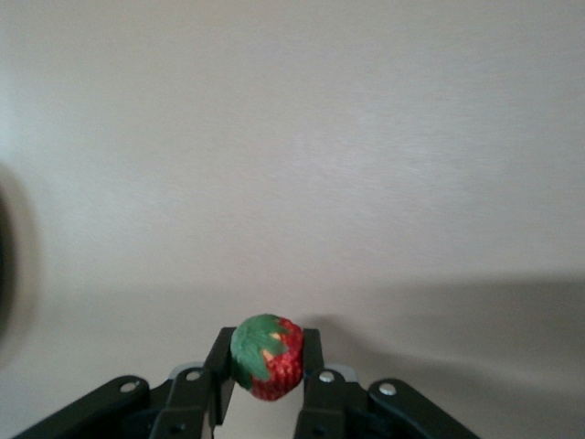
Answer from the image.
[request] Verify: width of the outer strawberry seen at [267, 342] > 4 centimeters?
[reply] No
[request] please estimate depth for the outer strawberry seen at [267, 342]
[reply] 0.132 meters
